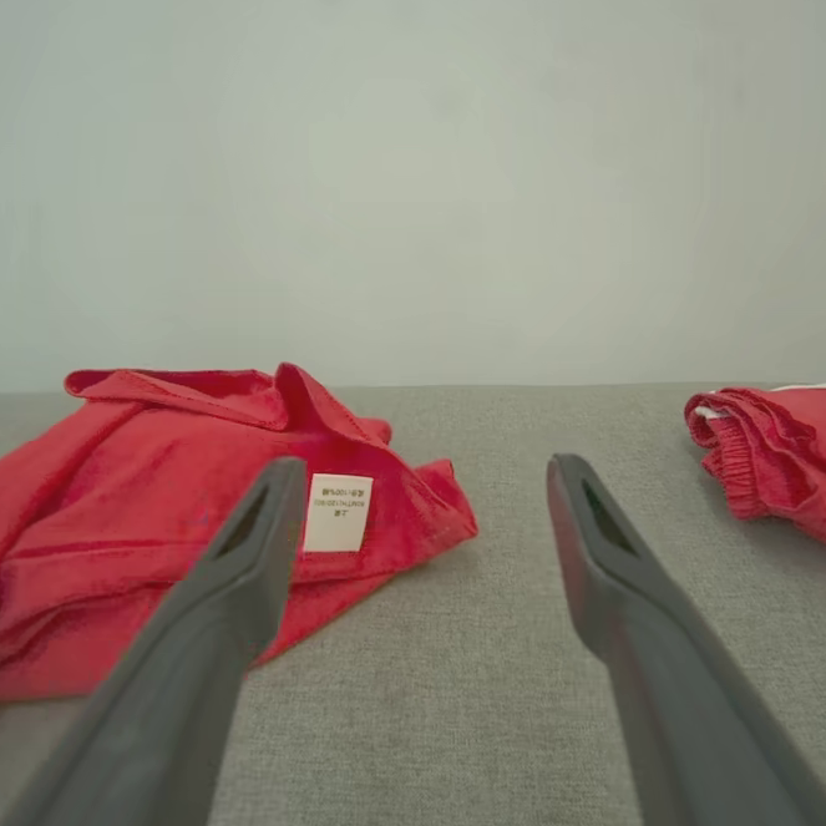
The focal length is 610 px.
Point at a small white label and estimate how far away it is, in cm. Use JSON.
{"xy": [339, 493], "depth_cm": 25.4}
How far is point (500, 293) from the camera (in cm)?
61.4
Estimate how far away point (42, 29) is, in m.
0.524
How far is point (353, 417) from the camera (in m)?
0.274
